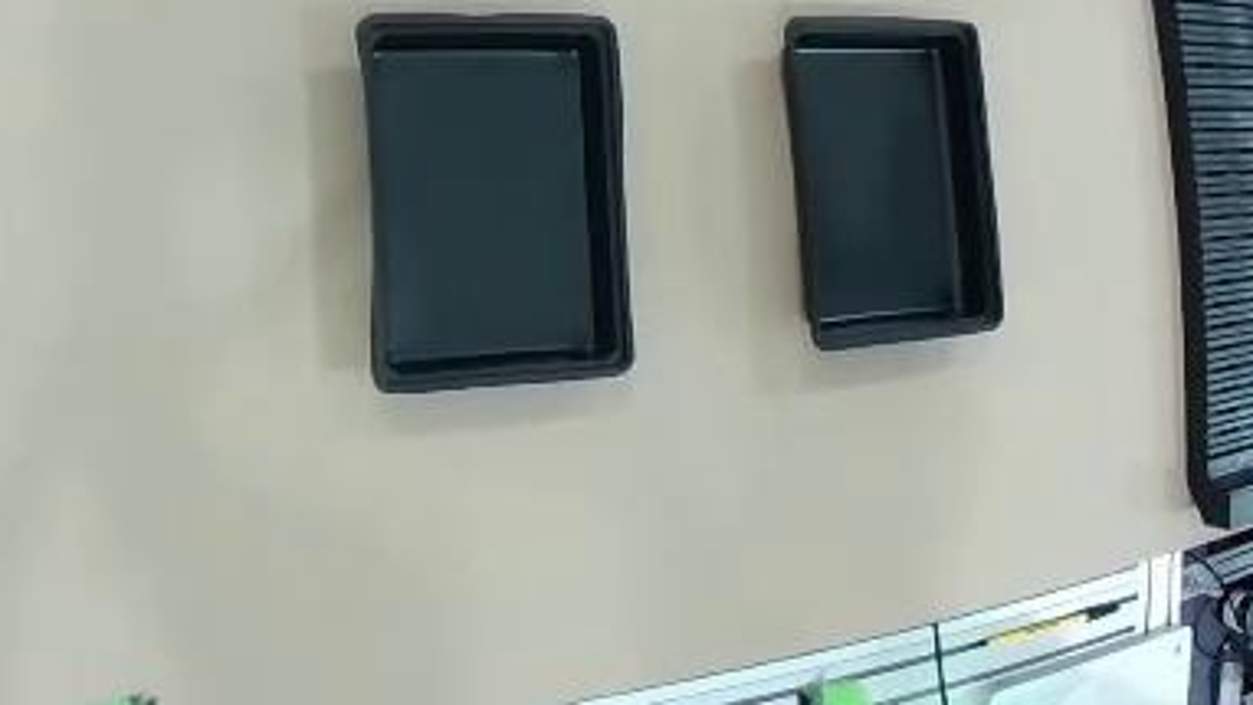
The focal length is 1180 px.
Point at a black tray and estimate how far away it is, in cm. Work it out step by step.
Pixel: (490, 109)
Edge pixels: (372, 205), (621, 195)
Apparent size = sqrt((621 - 372)^2 + (205 - 195)^2) = 249 px
Actual size: about 13.2 cm
Distance = focal length * actual size / apparent size = 1180 * 13.2 / 249 = 62.6 cm
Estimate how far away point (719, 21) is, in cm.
65.2
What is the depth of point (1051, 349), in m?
0.725
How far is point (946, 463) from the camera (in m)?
0.709
